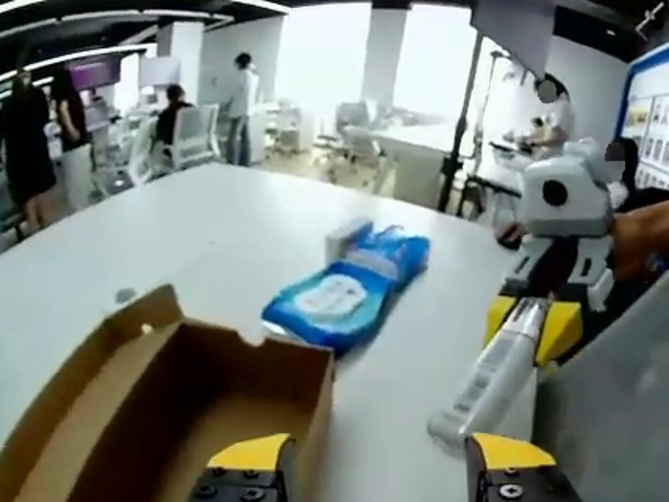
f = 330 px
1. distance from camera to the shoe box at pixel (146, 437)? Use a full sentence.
The shoe box at pixel (146, 437) appears at a camera distance of 8.7 inches.
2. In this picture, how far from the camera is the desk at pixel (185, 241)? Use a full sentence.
From the viewpoint of this photo, the desk at pixel (185, 241) is 24.7 inches away.
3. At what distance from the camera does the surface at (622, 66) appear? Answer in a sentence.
The camera's distance to the surface at (622, 66) comes out to 111.1 inches.
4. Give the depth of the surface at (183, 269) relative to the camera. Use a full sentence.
The distance from the camera to the surface at (183, 269) is 21.1 inches.
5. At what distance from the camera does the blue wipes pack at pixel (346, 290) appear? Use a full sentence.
Relative to the camera, the blue wipes pack at pixel (346, 290) sits at a depth of 17.7 inches.
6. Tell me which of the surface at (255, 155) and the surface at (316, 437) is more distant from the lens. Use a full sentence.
Of the surface at (255, 155) and the surface at (316, 437), the camera is farther from the surface at (255, 155).
